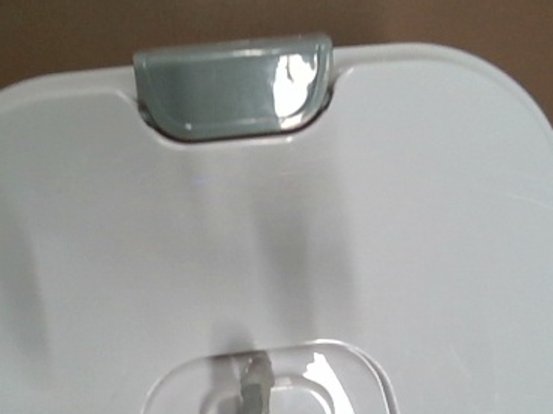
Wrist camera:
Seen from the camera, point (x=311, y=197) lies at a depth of 202 millimeters.
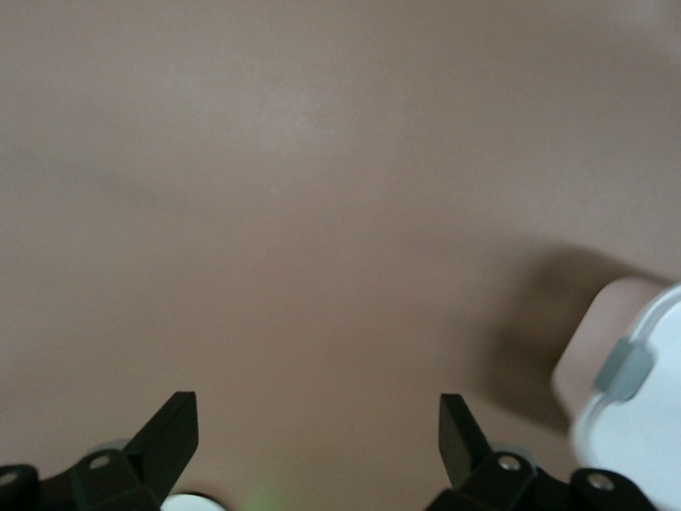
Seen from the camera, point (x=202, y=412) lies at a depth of 656 millimeters.
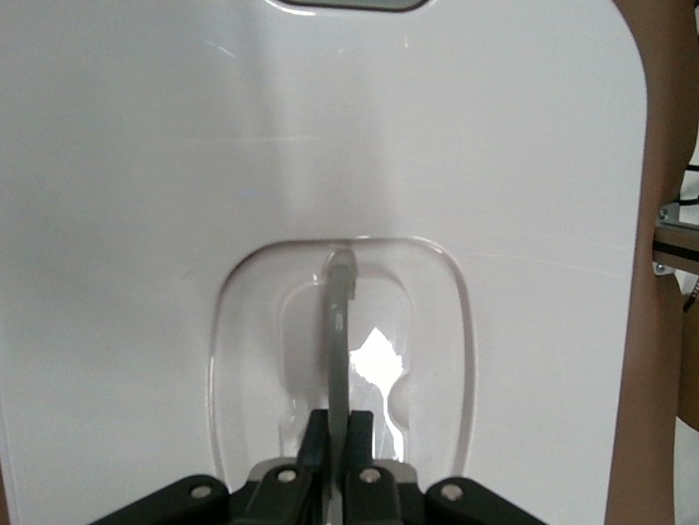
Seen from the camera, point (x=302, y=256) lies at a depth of 169 millimeters.
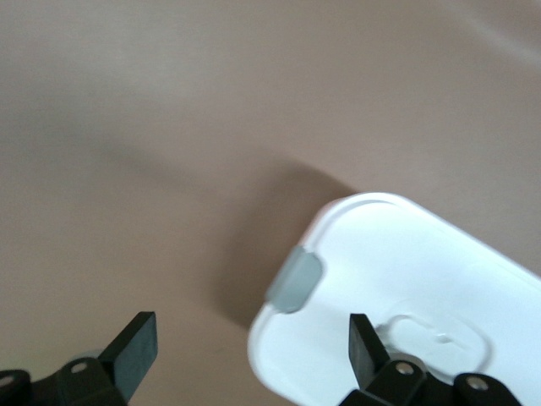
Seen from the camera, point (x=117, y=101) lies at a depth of 430 millimeters.
